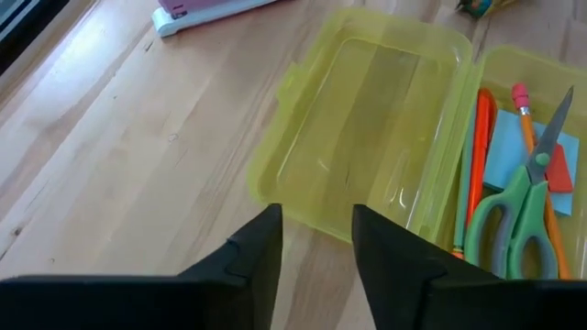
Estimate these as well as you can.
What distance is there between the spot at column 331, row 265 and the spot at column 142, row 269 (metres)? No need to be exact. 0.15 metres
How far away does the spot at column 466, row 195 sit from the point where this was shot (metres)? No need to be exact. 0.26 metres
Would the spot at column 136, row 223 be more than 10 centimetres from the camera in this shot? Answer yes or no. yes
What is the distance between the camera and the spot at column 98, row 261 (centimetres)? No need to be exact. 24 centimetres
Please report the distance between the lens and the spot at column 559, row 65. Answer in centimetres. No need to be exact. 31 centimetres
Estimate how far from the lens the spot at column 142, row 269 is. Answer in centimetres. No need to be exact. 24 centimetres
